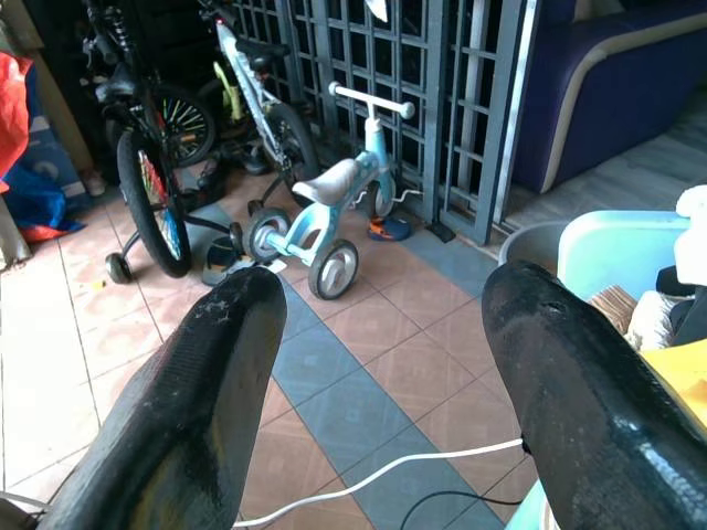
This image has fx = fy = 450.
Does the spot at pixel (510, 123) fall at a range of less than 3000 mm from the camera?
Yes.

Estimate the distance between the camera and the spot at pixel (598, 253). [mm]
338 mm.

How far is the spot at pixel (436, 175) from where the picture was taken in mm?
1187 mm.

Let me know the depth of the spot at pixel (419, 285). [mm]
1104 mm.

